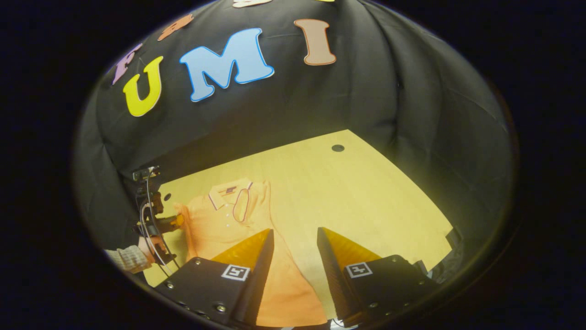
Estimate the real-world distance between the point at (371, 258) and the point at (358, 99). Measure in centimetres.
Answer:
approx. 73.5 cm
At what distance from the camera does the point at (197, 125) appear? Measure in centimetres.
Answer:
approx. 52.4 cm
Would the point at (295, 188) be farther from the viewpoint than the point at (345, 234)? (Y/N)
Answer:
Y
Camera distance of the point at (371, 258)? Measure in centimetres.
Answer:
approx. 7.6 cm
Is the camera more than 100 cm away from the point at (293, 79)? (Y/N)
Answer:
N
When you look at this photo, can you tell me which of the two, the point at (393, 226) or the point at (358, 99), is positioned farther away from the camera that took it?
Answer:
the point at (358, 99)
